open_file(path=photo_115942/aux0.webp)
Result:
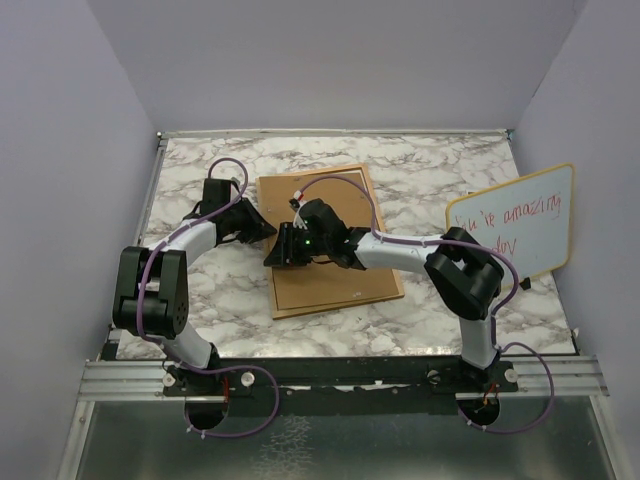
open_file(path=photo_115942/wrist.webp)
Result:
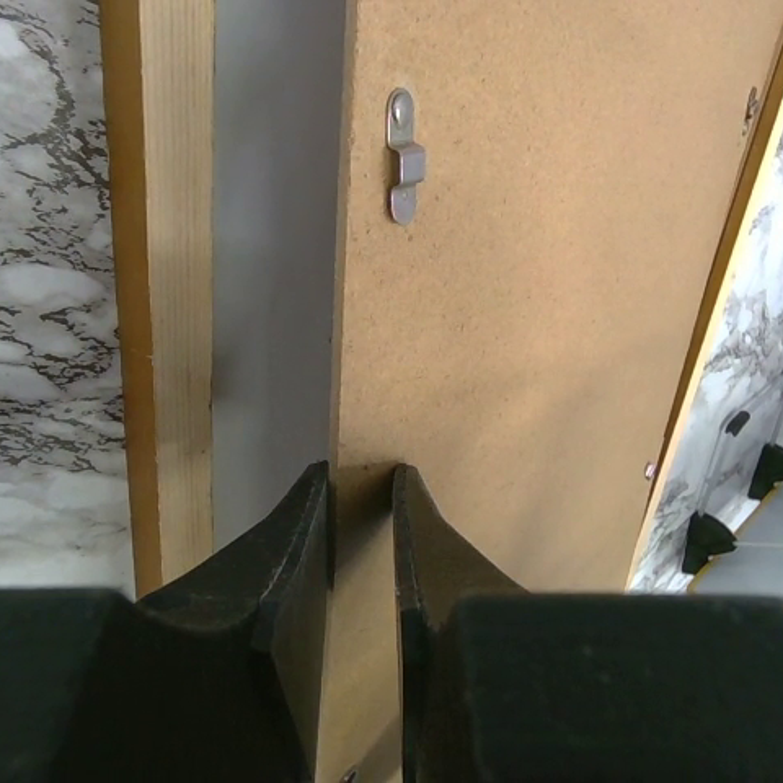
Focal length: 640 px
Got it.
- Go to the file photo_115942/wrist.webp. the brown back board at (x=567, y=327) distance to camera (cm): 21.2
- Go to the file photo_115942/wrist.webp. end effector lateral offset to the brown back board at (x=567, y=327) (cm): right by 6.5
